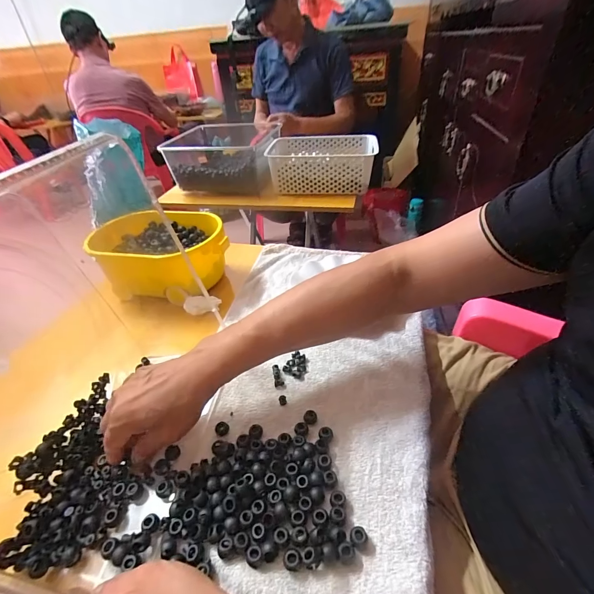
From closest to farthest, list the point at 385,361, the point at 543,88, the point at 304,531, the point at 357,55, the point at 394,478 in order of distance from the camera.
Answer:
the point at 304,531 → the point at 394,478 → the point at 385,361 → the point at 543,88 → the point at 357,55

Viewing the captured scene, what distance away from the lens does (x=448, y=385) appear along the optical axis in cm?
46.1

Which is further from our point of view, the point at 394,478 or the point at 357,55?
the point at 357,55

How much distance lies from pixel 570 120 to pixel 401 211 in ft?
3.100

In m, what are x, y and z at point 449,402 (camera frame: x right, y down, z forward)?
(0.211, 0.146, 0.449)

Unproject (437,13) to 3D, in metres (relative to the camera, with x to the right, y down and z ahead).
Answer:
(0.587, -1.180, 1.357)

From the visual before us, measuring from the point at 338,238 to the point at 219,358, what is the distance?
4.683 ft

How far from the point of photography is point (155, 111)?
1896 millimetres

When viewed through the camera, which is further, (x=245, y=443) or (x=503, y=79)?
(x=503, y=79)

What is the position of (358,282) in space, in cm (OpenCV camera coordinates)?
(6.6, -1.6, 35.1)

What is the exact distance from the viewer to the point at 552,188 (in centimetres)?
27.9

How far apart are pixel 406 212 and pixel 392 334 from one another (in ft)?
4.162

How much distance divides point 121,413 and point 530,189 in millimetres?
422

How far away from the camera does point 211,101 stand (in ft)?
7.963

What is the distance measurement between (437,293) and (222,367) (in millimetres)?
242

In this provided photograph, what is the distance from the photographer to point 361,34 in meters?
1.507

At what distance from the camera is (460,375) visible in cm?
46.8

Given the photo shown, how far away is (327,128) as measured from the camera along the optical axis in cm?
143.7

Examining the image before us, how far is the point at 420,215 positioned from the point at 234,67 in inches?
46.88

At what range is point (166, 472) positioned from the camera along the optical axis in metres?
0.331

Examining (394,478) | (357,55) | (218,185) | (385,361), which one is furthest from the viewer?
(357,55)

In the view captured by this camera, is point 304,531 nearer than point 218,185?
Yes

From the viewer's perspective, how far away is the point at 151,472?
0.337m
